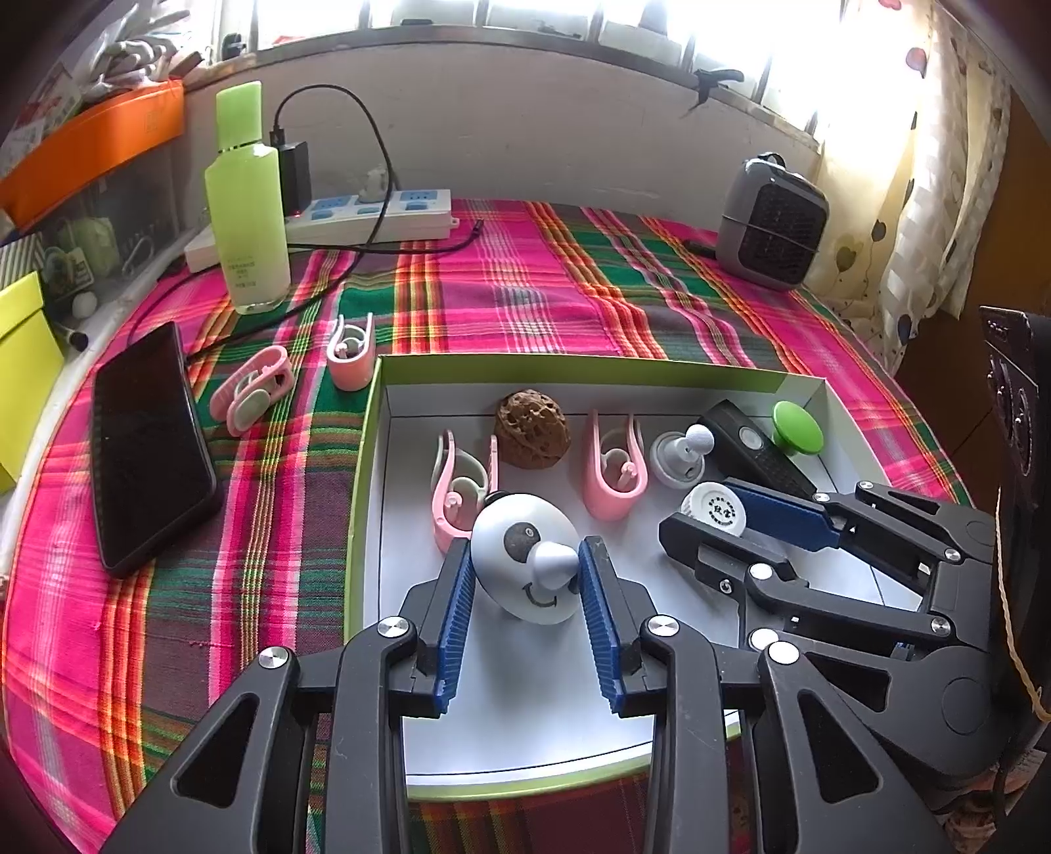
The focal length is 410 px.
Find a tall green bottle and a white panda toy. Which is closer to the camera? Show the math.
Tall green bottle: at (242, 182), depth ≈ 15.0 cm
White panda toy: at (523, 540), depth ≈ 11.4 cm
Depths: 11.4 < 15.0
Closer to the camera: white panda toy
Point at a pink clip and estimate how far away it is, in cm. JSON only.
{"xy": [264, 378], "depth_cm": 15.6}
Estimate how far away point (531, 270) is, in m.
0.277
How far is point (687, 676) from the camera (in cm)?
6.0
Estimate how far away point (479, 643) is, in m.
0.119
